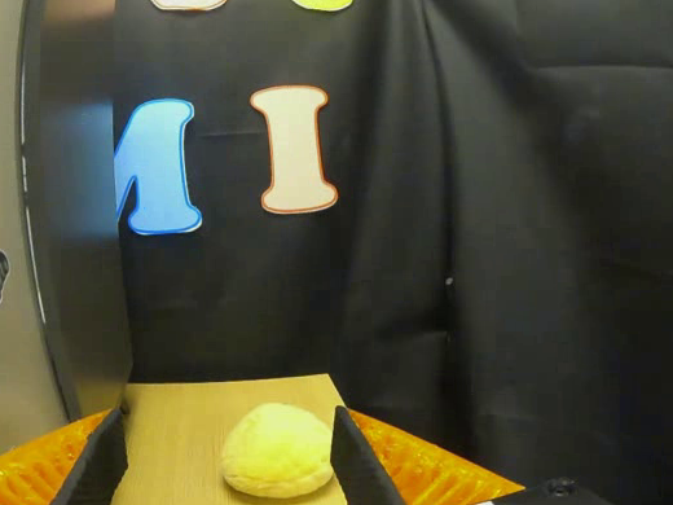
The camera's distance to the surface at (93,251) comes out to 0.442 metres.
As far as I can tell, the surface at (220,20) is 0.719 metres from the camera.
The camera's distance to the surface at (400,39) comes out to 0.820 metres.
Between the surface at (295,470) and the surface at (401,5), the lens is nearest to the surface at (295,470).
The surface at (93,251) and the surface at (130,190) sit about 0.269 metres from each other.
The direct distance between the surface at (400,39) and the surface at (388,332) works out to 0.746 metres.
